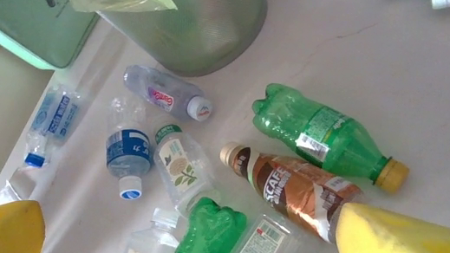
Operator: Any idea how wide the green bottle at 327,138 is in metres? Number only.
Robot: 0.056
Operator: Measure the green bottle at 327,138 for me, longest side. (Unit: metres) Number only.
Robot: 0.159
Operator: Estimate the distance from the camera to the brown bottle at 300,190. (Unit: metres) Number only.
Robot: 0.312
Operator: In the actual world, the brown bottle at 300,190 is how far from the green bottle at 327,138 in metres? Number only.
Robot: 0.057
